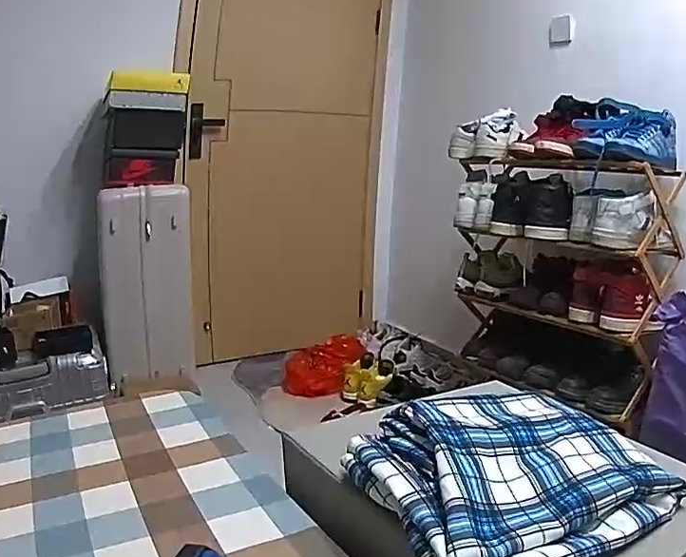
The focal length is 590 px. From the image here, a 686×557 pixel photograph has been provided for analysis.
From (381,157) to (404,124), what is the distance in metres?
0.164

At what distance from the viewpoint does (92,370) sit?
1.220 m

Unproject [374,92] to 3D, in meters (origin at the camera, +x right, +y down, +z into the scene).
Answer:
(0.097, -0.712, 2.165)

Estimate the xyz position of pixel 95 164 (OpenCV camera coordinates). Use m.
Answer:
(-0.782, -0.377, 1.705)

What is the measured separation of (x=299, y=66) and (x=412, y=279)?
0.936 metres

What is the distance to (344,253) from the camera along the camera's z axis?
2.211m

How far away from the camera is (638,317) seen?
1204mm

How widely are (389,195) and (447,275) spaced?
413 millimetres

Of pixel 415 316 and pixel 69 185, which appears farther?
pixel 415 316

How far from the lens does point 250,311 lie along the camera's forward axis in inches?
81.17

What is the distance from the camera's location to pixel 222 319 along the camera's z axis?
2.013 m

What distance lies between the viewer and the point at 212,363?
201.3cm

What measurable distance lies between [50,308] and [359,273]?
124.8 centimetres

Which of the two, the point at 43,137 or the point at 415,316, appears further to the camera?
the point at 415,316

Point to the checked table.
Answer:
[19,548]

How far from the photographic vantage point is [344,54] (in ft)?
6.788

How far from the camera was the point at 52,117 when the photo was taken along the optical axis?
1607 millimetres

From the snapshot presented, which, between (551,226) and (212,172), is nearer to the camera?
(551,226)

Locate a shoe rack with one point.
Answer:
[569, 251]
